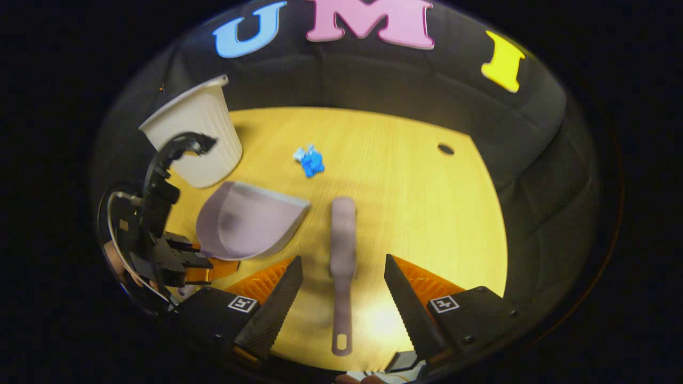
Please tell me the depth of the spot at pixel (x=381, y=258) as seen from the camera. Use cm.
~24.2 centimeters
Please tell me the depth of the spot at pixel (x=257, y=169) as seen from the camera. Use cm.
~36.4 centimeters
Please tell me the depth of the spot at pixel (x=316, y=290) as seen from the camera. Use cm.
~21.1 centimeters
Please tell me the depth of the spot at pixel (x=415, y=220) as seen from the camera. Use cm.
~28.2 centimeters
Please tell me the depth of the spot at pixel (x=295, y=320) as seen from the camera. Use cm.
~17.9 centimeters
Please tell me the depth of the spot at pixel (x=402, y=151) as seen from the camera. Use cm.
~40.2 centimeters
